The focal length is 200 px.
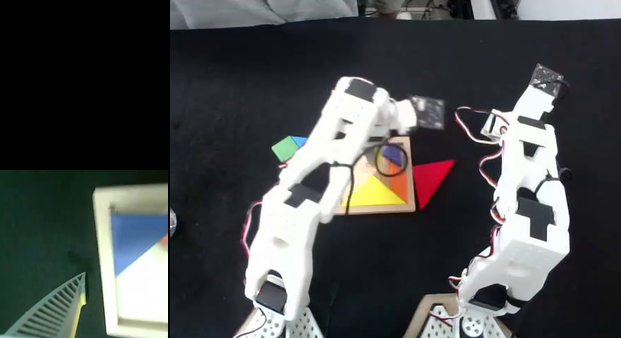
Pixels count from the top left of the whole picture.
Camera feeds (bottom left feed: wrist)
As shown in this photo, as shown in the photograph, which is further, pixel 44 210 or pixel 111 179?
pixel 44 210

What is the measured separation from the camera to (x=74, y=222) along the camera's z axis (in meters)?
0.147

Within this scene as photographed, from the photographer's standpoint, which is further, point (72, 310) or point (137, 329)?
point (137, 329)

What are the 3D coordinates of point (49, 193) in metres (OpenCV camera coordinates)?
(-0.025, -0.044, 0.145)

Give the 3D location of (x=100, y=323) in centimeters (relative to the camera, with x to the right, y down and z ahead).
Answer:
(1.4, 6.1, 17.4)

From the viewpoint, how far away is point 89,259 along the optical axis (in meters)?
0.155

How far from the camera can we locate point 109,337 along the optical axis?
17.7cm

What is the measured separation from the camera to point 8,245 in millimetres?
173

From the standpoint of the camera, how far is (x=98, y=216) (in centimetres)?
13.6

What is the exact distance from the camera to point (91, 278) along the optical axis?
160 mm

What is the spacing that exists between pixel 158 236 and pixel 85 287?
2.16 inches

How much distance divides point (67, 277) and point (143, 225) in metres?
0.078

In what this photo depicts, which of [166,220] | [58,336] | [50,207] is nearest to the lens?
[58,336]

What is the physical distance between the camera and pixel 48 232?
157 mm

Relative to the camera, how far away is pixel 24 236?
0.541 feet

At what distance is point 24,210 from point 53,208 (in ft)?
0.081

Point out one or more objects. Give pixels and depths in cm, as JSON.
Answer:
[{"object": "wooden tray", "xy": [102, 255], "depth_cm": 14.7}]

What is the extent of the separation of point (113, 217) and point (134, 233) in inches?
0.66
